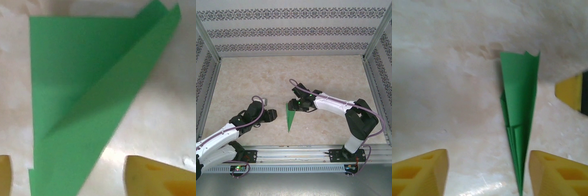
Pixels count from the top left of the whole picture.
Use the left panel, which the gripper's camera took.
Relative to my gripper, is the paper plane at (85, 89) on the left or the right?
Right
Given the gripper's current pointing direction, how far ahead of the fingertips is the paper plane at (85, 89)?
1.9 in
